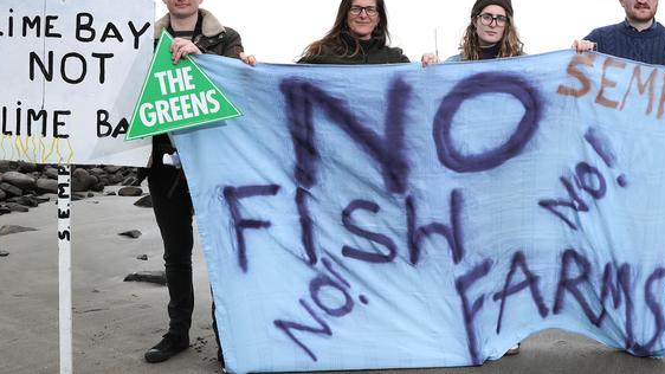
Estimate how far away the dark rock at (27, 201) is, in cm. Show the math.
Edge pixels: (12, 197), (39, 203)
Actual span ≈ 37.0 cm
Apparent span = √((39 − 12)² + (203 − 197)²) = 28 px
Focal length ≈ 750 px
Depth = focal length × actual span / apparent span = 750 × 37.0 / 28 = 991.1 cm
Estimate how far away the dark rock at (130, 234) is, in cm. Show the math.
Edge pixels: (117, 234), (142, 234)
Actual span ≈ 26.7 cm
Apparent span = 142 − 117 = 25 px
Depth = focal length × actual span / apparent span = 750 × 26.7 / 25 = 801.0 cm
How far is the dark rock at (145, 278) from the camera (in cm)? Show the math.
Edge pixels: (124, 277), (166, 281)
Actual span ≈ 35.0 cm
Apparent span = √((166 − 124)² + (281 − 277)²) = 42 px
Depth = focal length × actual span / apparent span = 750 × 35.0 / 42 = 625.0 cm
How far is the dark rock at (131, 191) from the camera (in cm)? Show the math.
Edge pixels: (117, 191), (143, 191)
Actual span ≈ 38.3 cm
Apparent span = 143 − 117 = 26 px
Depth = focal length × actual span / apparent span = 750 × 38.3 / 26 = 1104.8 cm
